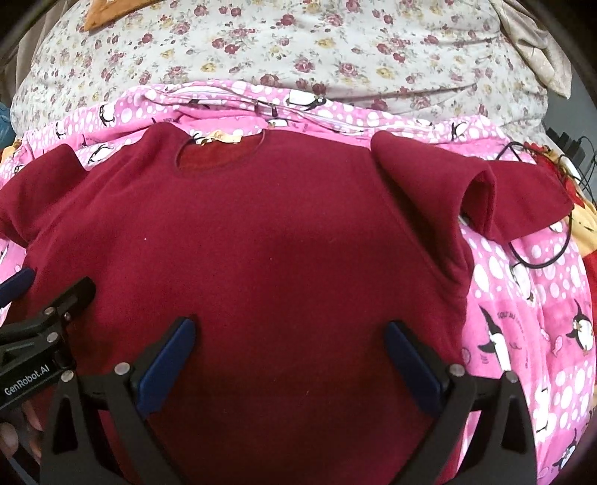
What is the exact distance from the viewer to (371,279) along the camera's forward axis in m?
0.12

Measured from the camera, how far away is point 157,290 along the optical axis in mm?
111

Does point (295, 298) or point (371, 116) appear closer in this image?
point (295, 298)

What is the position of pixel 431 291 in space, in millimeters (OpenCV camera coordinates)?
(81, 21, 111)

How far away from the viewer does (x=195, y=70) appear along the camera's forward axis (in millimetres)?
236

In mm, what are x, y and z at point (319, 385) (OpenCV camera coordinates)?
(14, 57, 88)

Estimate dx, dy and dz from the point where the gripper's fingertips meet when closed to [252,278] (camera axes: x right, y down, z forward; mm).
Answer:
(-20, -24, -10)

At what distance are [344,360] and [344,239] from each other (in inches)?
2.81

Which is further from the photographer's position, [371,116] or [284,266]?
[371,116]

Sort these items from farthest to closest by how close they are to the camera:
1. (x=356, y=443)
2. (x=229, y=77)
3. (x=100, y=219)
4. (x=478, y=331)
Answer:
(x=229, y=77), (x=100, y=219), (x=478, y=331), (x=356, y=443)

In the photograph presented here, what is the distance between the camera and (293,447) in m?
0.07

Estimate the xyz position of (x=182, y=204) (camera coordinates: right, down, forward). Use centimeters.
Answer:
(-7.8, -3.7, 15.2)

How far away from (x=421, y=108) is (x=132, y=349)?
0.41 meters

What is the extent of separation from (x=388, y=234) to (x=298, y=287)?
0.07 meters

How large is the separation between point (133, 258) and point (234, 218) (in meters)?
0.07

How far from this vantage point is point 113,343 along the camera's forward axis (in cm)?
9.0

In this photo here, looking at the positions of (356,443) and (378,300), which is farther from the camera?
(378,300)

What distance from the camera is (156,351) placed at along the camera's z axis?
73 mm

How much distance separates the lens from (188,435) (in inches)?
2.79

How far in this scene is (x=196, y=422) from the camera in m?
0.07

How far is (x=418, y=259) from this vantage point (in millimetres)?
125

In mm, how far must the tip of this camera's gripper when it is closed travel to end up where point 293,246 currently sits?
42

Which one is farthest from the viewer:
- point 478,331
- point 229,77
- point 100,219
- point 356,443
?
point 229,77

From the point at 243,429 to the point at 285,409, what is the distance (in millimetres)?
21

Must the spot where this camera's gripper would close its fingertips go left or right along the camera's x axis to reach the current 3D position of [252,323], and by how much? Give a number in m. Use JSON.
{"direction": "left", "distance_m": 0.018}

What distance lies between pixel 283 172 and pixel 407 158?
99 millimetres

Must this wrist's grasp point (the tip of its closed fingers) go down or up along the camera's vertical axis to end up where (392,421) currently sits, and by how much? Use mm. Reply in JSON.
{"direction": "down", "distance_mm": 40}
